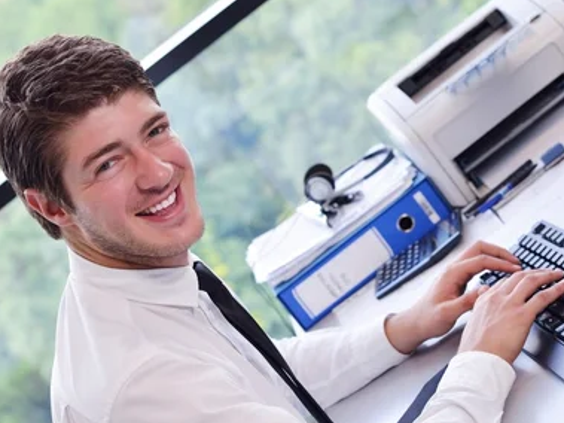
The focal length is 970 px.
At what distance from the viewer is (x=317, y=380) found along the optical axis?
1.56 m

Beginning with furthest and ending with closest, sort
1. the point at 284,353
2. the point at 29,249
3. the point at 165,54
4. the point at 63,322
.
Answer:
1. the point at 29,249
2. the point at 165,54
3. the point at 284,353
4. the point at 63,322

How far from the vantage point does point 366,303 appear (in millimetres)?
1837

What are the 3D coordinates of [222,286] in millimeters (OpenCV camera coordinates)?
(-92, 116, 1506)

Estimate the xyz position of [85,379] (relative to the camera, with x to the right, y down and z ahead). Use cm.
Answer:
(-24, 20, 120)

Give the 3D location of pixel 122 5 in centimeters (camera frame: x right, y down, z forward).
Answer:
(-45, -59, 279)

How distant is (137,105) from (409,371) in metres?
0.58

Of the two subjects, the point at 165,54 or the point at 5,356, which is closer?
the point at 165,54

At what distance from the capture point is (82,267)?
1.33 meters

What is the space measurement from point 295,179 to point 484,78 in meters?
1.02

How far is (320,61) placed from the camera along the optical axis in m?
2.76

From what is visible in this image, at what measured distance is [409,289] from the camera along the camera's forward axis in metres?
1.77

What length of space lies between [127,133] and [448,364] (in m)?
0.54

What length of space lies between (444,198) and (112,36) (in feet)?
4.16

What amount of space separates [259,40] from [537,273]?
4.87 feet

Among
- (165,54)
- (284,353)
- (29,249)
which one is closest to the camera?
(284,353)

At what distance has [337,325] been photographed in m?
1.84

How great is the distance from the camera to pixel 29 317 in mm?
2820

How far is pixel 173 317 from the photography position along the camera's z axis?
132 centimetres

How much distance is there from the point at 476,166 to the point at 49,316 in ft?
4.87

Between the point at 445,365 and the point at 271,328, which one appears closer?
the point at 445,365

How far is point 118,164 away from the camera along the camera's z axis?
4.24 ft

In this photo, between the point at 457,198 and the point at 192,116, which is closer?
the point at 457,198
